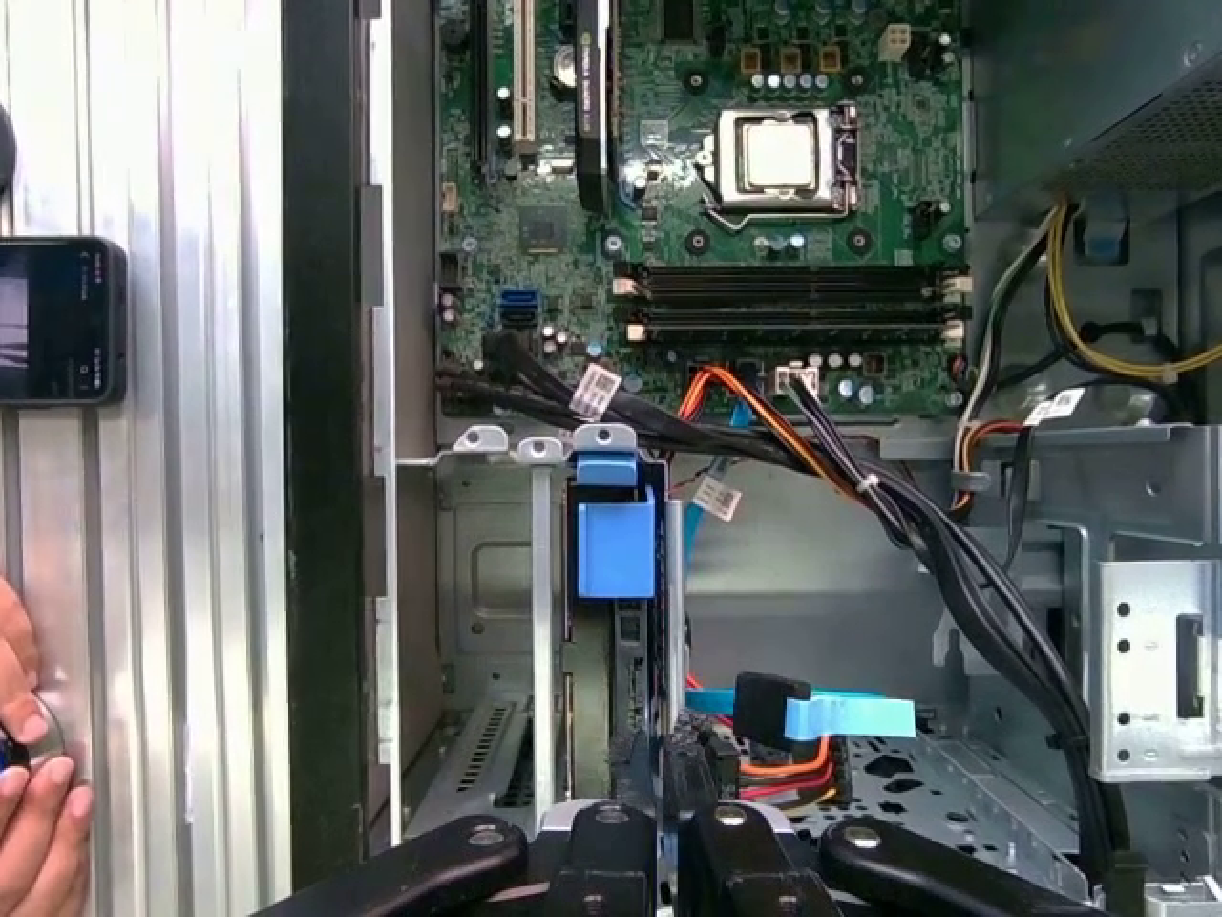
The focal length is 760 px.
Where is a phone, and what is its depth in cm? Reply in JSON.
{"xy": [58, 321], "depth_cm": 35.1}
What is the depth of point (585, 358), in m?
0.34
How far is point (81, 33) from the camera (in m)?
0.36
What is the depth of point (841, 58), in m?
0.34
